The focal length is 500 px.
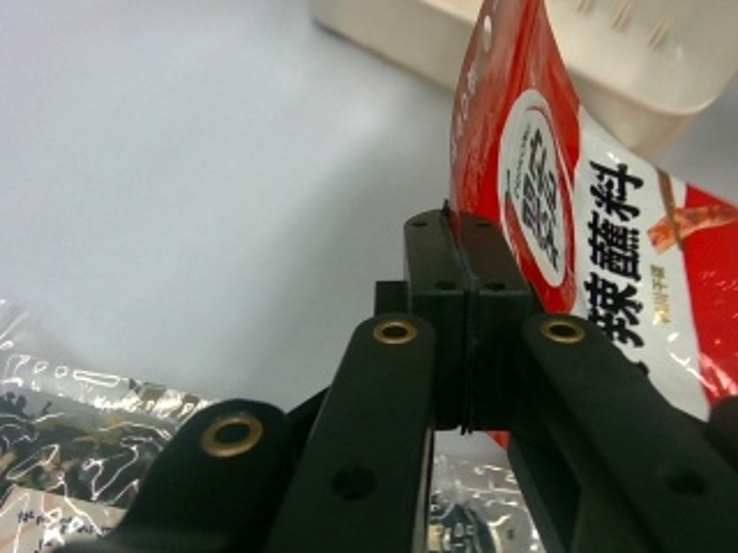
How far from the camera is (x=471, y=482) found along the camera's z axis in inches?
6.65

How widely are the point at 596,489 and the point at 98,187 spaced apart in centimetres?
23.9

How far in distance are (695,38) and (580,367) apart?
30.7 cm

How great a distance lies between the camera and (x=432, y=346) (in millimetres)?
75

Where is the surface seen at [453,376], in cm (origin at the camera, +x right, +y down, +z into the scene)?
(1.5, 1.8, 8.7)

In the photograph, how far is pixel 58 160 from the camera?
23.9 cm

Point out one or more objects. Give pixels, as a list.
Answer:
- red pouch (628,261)

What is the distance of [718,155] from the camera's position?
26.3 centimetres

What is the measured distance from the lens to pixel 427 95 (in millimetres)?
272

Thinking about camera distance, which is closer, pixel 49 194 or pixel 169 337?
pixel 169 337

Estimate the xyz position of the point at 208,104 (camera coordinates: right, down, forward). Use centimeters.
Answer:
(-8.0, -8.7, 26.1)

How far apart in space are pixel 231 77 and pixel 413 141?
0.103m

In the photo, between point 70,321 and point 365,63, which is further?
point 365,63

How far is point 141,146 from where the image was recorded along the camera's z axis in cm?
24.6

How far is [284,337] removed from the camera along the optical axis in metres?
0.201

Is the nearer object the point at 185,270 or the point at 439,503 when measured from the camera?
the point at 439,503

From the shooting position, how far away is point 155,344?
0.649 ft

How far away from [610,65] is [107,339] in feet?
1.004
